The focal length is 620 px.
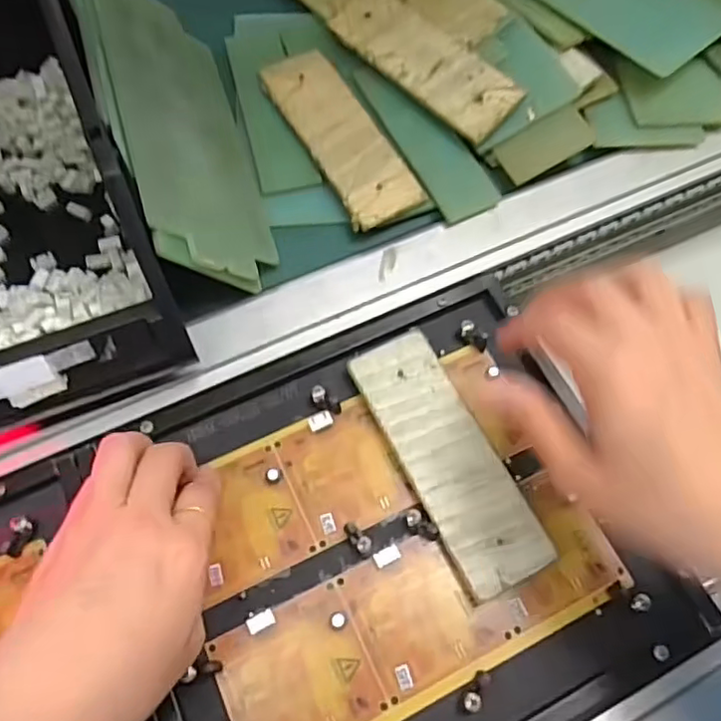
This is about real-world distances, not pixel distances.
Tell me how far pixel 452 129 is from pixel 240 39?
0.561ft

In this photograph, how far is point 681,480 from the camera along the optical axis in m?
0.222

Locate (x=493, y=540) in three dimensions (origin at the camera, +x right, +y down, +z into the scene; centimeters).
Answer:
(7.0, 9.4, 32.7)

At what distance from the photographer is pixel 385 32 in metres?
0.435

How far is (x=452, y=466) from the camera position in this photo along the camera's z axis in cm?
33.9

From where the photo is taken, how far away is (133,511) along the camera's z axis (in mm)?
264

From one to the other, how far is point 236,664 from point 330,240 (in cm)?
25.5

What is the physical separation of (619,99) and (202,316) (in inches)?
12.91

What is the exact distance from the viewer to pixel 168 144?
1.187ft

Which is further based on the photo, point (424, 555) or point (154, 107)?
point (154, 107)

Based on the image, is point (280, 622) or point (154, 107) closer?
point (280, 622)

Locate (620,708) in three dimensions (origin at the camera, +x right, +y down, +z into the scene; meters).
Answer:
(0.126, 0.169, 0.302)

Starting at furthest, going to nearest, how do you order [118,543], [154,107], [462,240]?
[462,240], [154,107], [118,543]

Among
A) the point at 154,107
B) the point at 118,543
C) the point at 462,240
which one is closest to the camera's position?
the point at 118,543

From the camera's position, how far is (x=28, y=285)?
368 mm

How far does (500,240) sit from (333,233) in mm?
110

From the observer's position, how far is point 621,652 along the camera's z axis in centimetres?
31.3

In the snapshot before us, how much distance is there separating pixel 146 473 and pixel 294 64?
0.308 metres

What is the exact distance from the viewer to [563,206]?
425mm

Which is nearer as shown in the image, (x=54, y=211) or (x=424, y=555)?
(x=424, y=555)

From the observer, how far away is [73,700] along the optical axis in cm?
22.0

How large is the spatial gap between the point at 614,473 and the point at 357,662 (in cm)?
16.6

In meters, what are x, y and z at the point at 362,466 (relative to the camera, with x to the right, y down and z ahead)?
(0.001, 0.060, 0.352)
